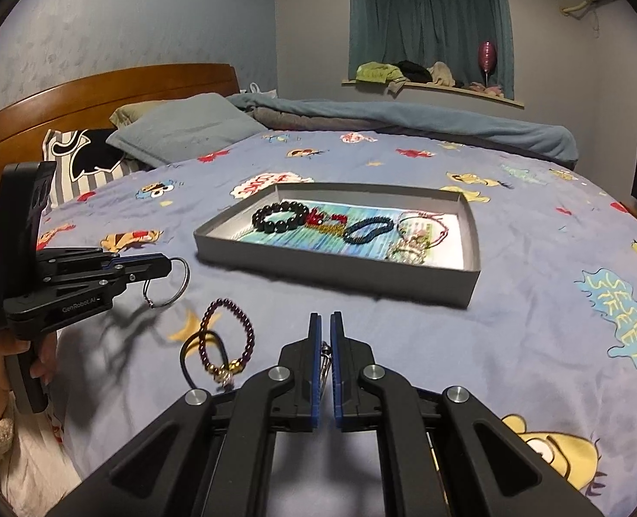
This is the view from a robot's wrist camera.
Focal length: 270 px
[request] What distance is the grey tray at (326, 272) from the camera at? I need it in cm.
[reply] Around 22.5 cm.
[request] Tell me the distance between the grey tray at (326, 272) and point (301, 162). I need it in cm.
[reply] Around 50.7 cm.
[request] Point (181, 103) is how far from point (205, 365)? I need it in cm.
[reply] Around 124.4 cm.
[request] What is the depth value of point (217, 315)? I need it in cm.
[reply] Around 20.9 cm.
